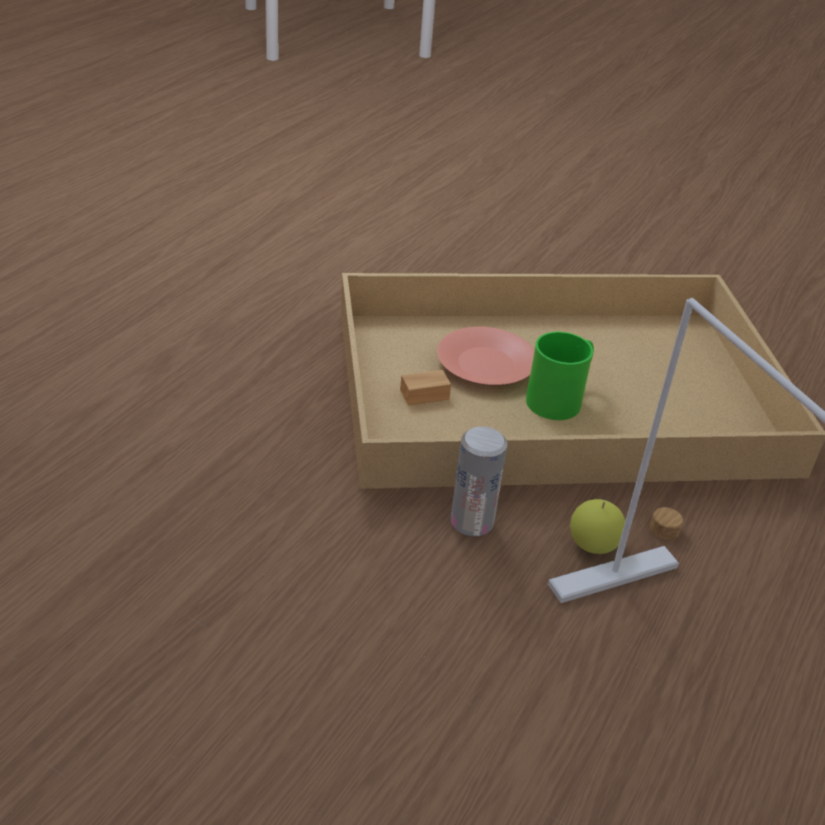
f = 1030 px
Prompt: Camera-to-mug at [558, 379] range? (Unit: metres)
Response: 1.39

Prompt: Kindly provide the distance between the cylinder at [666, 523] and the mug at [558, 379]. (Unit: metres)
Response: 0.25

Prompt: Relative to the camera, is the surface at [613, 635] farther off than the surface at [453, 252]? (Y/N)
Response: N

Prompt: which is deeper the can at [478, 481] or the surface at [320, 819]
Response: can at [478, 481]

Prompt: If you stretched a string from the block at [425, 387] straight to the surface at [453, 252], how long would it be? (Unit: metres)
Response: 0.44

